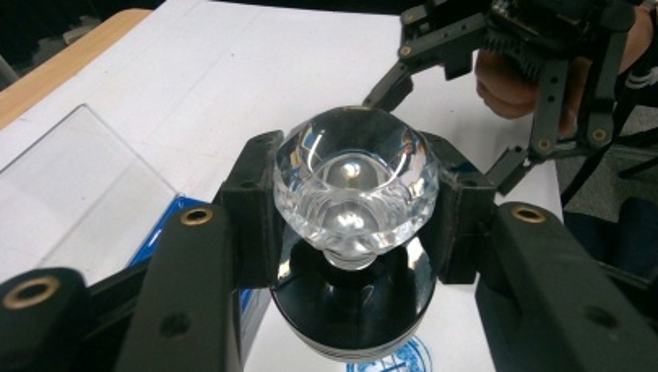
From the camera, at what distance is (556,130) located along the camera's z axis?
168 mm

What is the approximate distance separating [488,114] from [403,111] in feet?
0.245

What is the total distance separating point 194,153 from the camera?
305 millimetres

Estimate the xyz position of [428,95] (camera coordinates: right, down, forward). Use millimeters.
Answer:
(95, -87, 339)

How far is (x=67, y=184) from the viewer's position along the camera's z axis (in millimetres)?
205

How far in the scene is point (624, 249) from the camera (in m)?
0.280

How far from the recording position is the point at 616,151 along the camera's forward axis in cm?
113.1

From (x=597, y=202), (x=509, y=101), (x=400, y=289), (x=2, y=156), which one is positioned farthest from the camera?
(x=597, y=202)

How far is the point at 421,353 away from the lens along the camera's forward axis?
0.196 m

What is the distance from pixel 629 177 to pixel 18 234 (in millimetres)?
1390

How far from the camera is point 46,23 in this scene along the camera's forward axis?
180.1 cm

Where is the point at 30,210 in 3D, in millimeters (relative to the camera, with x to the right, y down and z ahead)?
(-180, 15, 209)

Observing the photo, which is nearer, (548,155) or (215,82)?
(548,155)

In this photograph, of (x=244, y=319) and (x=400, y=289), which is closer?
(x=400, y=289)

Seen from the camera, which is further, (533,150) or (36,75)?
(36,75)

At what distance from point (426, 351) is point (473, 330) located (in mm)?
31

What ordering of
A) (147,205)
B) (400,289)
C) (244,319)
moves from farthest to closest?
(147,205) → (244,319) → (400,289)

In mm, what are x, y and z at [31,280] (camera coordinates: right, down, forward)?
(-52, 16, 61)

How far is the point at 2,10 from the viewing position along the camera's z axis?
161.2 cm

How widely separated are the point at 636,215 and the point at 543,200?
112 mm

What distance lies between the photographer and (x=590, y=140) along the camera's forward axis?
16.5 cm

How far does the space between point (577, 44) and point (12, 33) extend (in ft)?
7.562

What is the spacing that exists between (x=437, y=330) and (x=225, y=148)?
218mm
